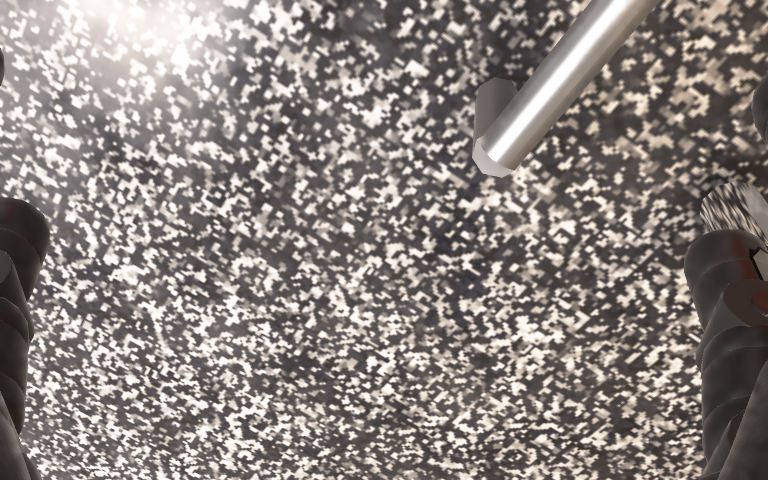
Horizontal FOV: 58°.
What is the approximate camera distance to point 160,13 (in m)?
0.334

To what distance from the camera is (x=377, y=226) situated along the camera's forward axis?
1.246 ft

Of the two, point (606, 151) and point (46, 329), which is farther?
point (46, 329)

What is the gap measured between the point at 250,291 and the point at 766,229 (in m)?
0.271

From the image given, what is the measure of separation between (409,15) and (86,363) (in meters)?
0.315

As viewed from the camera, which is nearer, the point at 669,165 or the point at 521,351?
the point at 669,165

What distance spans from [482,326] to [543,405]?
7.1cm

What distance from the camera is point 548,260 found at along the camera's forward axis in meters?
0.376

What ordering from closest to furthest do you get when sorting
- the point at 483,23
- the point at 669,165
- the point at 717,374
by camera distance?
the point at 717,374 < the point at 483,23 < the point at 669,165

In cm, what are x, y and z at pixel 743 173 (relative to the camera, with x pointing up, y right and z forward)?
(3.2, 17.3, 33.7)

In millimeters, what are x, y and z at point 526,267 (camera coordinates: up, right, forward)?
(-15, 78, 381)

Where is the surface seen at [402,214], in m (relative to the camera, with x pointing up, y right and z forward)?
(0.014, 0.010, 0.374)

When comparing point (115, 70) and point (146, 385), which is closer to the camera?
point (115, 70)

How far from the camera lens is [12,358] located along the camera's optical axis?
0.361ft

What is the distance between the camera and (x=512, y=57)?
0.323 m

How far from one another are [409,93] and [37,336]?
0.982ft

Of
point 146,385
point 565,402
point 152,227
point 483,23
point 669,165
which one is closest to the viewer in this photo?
point 483,23

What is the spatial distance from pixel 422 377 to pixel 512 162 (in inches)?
8.31

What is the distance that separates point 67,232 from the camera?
1.345 ft

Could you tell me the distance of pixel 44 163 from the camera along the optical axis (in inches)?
15.24

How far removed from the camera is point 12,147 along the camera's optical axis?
1.262 feet

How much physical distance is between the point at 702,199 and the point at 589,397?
0.466 ft

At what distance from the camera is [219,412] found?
1.550 ft
